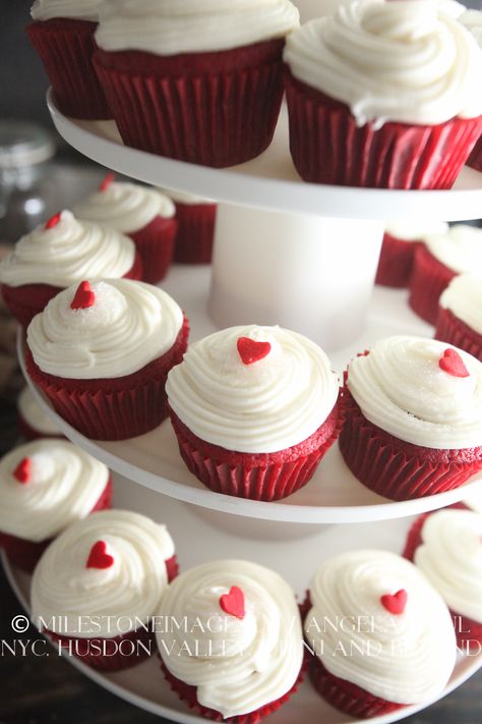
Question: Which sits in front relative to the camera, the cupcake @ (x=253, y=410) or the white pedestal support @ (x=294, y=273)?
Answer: The cupcake.

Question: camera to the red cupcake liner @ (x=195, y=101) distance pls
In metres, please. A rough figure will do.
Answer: 0.37m.

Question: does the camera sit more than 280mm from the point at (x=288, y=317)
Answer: Yes.

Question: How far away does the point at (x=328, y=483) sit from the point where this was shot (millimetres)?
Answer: 416mm.

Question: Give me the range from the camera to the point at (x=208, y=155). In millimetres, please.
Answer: 385mm.

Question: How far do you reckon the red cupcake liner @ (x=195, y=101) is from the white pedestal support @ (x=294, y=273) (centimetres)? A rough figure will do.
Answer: 10cm.

